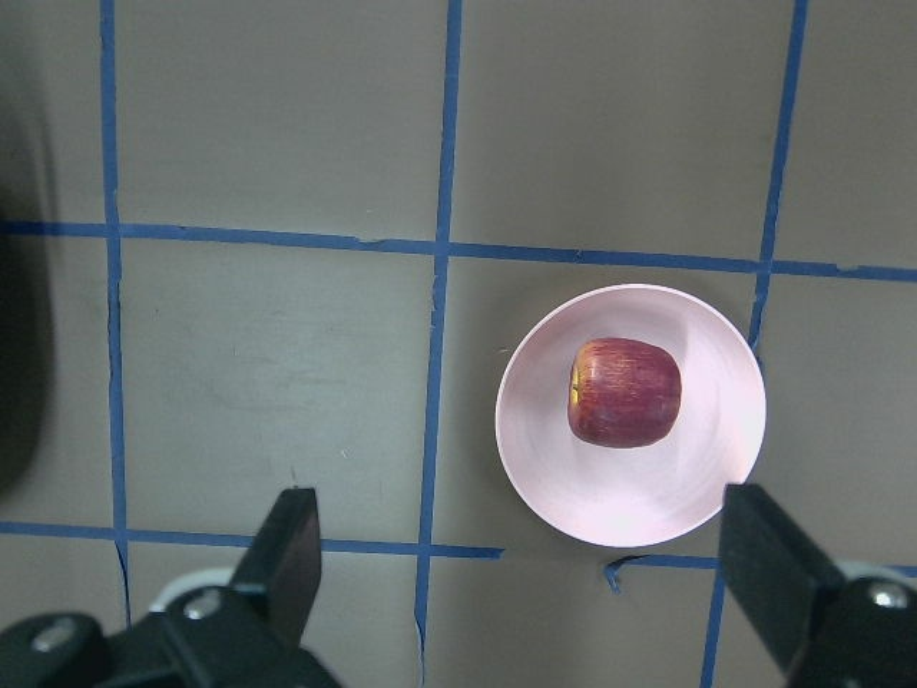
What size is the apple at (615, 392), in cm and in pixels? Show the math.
Actual size ≈ 7.1 cm
Edge pixels: (569, 388), (680, 399)
Size in pixels = sqrt((680 - 569)^2 + (399 - 388)^2) = 112 px
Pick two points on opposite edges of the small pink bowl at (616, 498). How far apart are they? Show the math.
Actual size ≈ 19.3 cm
Edge pixels: (535, 510), (725, 320)
Size in pixels = sqrt((725 - 535)^2 + (510 - 320)^2) = 269 px
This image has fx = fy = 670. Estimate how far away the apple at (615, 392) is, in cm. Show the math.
Distance from the camera = focal length * actual size / size in pixels = 670 * 7.1 / 112 = 42.5 cm
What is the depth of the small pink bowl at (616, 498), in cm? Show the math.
Distance from the camera = focal length * actual size / size in pixels = 670 * 19.3 / 269 = 48.1 cm
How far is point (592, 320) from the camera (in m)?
0.49
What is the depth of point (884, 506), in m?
0.53
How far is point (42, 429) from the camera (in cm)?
50.4
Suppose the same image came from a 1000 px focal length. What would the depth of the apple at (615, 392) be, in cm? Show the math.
Distance from the camera = focal length * actual size / size in pixels = 1000 * 7.1 / 112 = 63.4 cm
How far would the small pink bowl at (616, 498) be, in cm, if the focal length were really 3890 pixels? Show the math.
Distance from the camera = focal length * actual size / size in pixels = 3890 * 19.3 / 269 = 279.1 cm
